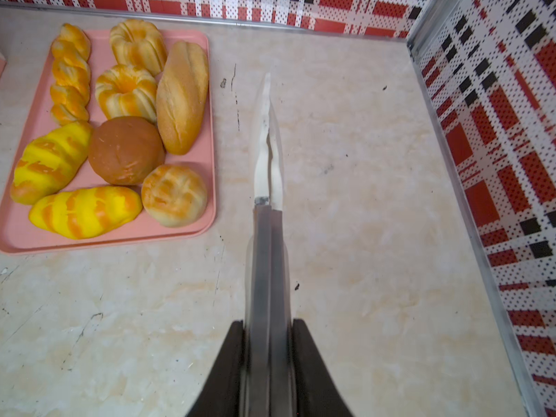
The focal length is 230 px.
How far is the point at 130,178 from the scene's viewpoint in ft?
0.971

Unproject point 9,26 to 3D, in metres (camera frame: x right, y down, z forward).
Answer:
(-0.492, -0.312, 0.392)

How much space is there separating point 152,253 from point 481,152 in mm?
534

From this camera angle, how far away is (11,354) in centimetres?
23.3

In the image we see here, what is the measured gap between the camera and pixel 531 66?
1.134 ft

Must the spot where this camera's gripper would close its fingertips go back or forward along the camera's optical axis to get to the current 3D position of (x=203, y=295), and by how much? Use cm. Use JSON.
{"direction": "forward", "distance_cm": 18.4}

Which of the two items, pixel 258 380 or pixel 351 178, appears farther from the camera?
pixel 351 178

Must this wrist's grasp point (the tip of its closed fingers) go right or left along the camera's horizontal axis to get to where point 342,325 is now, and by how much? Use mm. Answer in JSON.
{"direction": "right", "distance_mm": 83}

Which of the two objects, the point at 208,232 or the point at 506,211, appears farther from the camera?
the point at 506,211

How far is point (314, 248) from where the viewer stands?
0.319m

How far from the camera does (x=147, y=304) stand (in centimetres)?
26.7

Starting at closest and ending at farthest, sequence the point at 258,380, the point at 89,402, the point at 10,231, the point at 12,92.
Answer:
the point at 258,380, the point at 89,402, the point at 10,231, the point at 12,92

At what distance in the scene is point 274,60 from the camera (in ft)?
1.443

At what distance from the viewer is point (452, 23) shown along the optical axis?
0.473 metres

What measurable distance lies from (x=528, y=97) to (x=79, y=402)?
0.655m

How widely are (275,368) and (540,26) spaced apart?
1.719 feet

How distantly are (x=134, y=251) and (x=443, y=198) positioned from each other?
0.448m

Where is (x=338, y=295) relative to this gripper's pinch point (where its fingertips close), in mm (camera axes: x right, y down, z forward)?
(82, 53, 206)

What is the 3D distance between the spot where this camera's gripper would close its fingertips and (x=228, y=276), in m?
0.206

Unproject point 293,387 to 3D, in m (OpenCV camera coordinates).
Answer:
(0.004, 0.044, 0.063)

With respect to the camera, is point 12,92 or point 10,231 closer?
point 10,231

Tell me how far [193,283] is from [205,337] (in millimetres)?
59

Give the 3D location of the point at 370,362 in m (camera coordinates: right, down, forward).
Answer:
(0.105, 0.165, 0.280)

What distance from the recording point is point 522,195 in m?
0.355

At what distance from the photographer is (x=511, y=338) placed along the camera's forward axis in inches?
13.31

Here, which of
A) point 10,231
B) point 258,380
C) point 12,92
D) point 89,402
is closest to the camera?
point 258,380

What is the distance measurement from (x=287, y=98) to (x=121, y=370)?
1.389 feet
